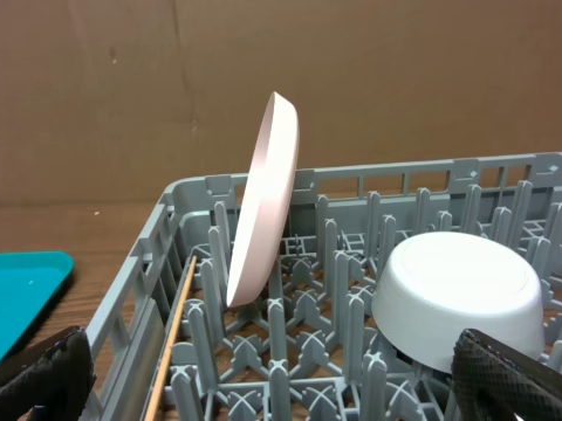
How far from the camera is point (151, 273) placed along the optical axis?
32.1cm

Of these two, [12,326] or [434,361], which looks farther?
[12,326]

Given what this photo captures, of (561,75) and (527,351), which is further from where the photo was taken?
(561,75)

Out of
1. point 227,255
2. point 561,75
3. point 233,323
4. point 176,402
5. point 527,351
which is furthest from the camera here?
point 561,75

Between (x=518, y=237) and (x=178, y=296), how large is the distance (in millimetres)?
377

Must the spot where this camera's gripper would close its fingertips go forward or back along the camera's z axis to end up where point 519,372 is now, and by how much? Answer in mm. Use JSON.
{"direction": "back", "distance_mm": 23}

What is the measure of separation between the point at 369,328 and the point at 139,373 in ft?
0.582

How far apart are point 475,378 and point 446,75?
55.6cm

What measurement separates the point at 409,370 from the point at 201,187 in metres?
0.283

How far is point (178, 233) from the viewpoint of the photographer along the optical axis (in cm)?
42.4

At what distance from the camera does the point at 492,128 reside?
23.10 inches

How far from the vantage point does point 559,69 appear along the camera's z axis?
0.551 m

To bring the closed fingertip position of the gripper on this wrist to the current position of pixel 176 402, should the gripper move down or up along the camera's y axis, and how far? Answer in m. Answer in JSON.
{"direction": "down", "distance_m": 0.068}

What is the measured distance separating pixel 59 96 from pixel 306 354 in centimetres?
52.2

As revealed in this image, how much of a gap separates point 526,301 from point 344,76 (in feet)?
1.327

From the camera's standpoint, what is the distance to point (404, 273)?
0.267m

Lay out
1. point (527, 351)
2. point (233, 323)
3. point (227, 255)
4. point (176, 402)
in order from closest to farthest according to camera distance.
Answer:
point (176, 402) < point (527, 351) < point (233, 323) < point (227, 255)

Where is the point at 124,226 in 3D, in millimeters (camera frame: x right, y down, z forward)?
(-233, 24, 559)

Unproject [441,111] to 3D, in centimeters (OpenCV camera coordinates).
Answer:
(24.2, -14.9, 57.5)

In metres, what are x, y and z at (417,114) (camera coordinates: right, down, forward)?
(0.205, -0.146, 0.575)

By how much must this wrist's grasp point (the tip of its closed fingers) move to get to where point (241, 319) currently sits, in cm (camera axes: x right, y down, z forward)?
(-3.3, 6.6, 25.2)

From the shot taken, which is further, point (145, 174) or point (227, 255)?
point (145, 174)

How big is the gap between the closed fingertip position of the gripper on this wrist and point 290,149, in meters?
0.174

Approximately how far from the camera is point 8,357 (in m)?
0.336

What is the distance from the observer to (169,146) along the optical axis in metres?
0.594

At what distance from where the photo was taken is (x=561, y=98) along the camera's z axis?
0.569 m

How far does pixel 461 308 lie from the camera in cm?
23.6
